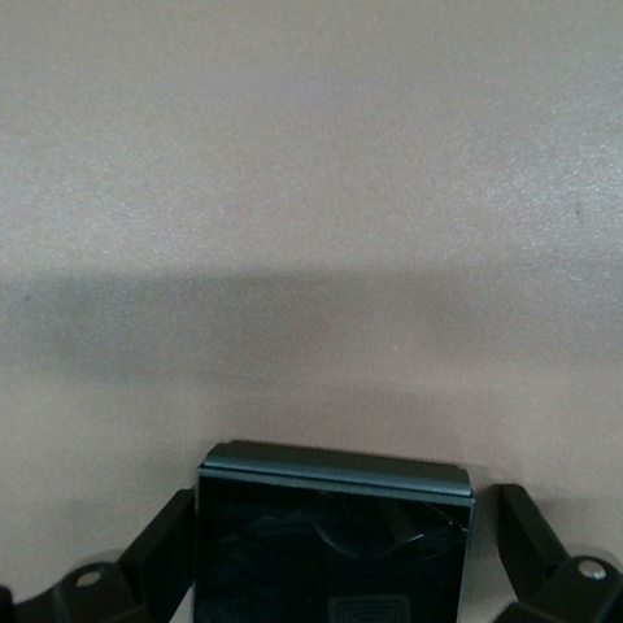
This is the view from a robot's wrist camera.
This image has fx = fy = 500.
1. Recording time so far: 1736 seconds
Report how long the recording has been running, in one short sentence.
The recording has been running for 1736 seconds.
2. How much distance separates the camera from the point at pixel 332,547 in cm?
Approximately 12.6 centimeters.
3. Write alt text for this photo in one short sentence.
A glossy black rectangular object sits between two black gripper fingers over a plain greyish-beige surface.
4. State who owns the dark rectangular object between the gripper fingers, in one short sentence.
I can't tell from the photo who owns it.
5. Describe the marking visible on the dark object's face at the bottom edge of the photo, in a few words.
a faint square of fine lines
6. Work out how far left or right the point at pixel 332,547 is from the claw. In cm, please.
Left by 0.3 centimeters.
